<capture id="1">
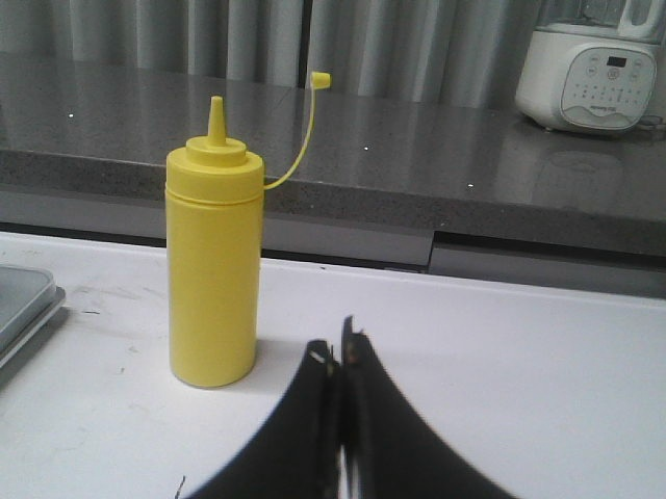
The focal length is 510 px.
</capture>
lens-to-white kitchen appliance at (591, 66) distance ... 803 mm.
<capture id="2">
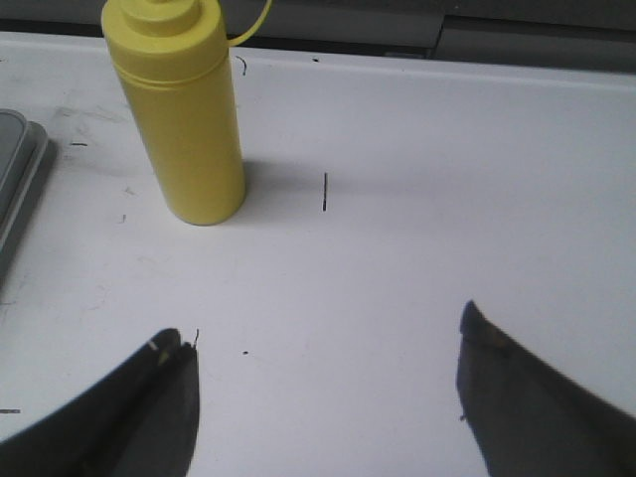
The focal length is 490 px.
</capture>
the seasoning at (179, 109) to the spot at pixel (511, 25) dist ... 348 mm.
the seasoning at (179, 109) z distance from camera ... 262 mm.
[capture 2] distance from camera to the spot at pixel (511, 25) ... 461 mm.
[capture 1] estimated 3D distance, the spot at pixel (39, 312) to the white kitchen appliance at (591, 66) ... 816 mm.
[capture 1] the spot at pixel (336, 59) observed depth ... 1090 mm.
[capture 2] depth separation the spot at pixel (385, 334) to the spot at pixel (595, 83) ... 143 mm.
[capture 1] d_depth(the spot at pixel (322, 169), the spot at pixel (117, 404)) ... 219 mm.
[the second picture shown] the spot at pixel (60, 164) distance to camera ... 399 mm.
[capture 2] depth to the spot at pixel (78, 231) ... 369 mm.
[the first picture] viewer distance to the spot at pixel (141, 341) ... 413 mm.
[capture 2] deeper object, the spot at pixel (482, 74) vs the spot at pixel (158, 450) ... The spot at pixel (482, 74).
